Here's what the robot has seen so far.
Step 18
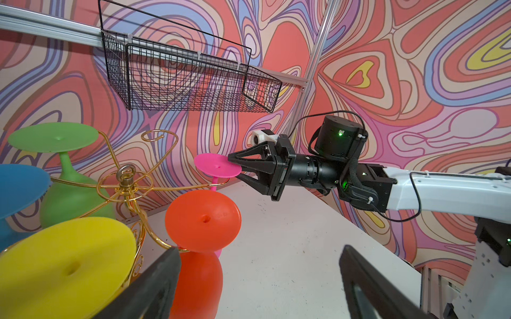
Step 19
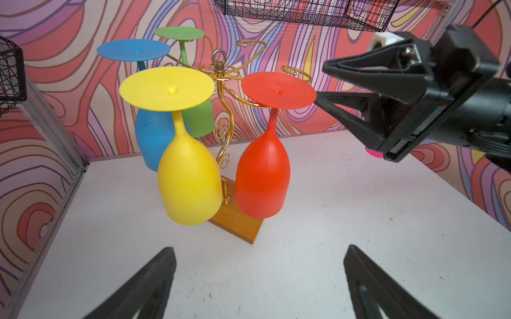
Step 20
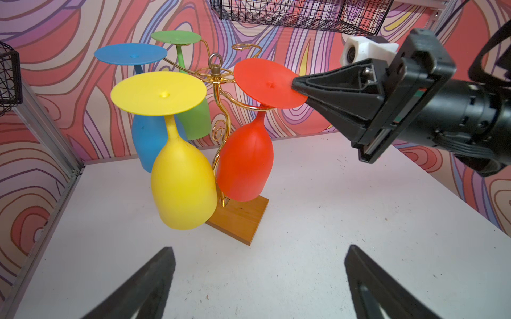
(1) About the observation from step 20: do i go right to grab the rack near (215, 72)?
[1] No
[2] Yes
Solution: [1]
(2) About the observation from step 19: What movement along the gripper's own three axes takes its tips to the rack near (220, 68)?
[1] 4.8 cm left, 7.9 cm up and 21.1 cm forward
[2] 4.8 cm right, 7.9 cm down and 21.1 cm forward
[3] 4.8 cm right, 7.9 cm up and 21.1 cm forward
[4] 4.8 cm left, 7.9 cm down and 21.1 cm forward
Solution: [1]
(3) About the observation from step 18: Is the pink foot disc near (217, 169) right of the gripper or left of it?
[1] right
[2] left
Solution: [2]
